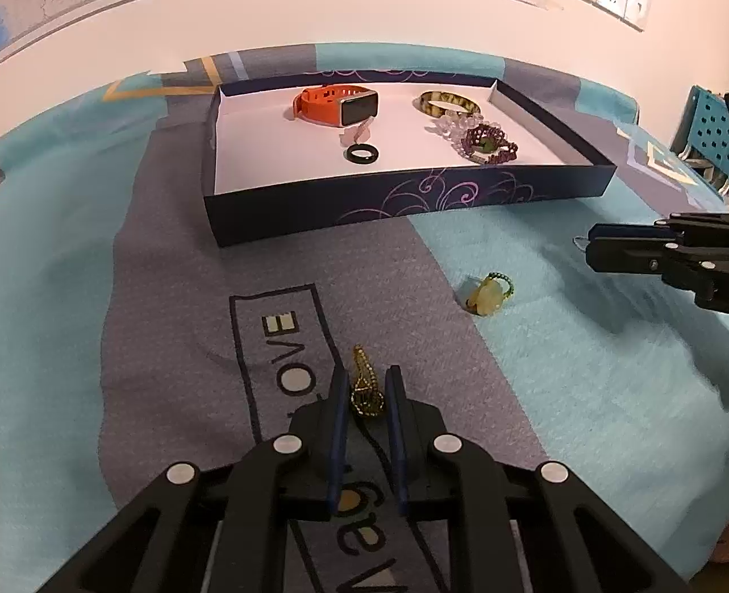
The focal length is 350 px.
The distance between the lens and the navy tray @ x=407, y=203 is 18.6 centimetres.
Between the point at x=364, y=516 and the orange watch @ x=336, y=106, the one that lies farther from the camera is the orange watch @ x=336, y=106.
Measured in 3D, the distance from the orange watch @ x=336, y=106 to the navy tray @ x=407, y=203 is 11.7 centimetres.
